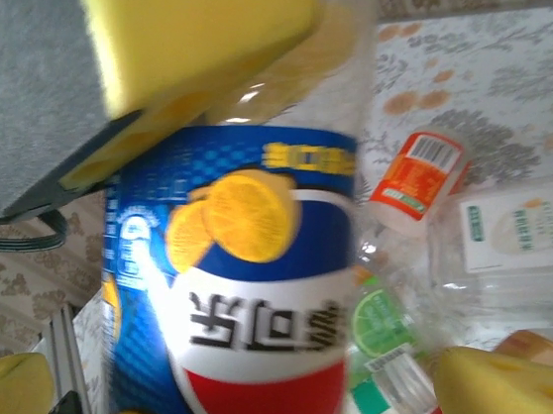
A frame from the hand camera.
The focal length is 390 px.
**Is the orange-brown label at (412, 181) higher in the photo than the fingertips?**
Yes.

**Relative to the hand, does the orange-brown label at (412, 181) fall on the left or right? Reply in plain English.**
The answer is right.

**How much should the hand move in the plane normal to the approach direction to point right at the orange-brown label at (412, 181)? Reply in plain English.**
It's 0.145 m to the right and 0.034 m down.

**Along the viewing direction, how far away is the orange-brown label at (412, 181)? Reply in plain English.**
Close to 0.320 m.

